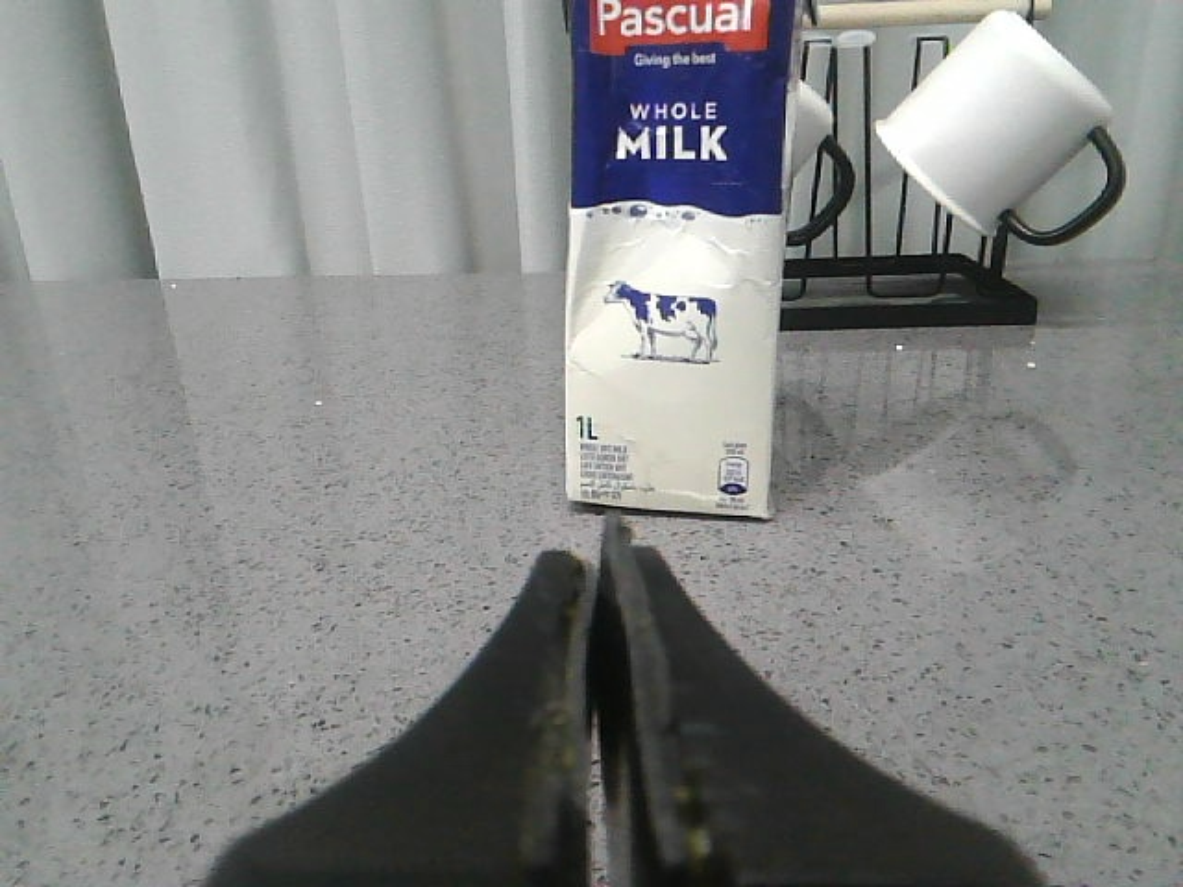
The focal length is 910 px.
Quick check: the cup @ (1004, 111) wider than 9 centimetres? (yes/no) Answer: yes
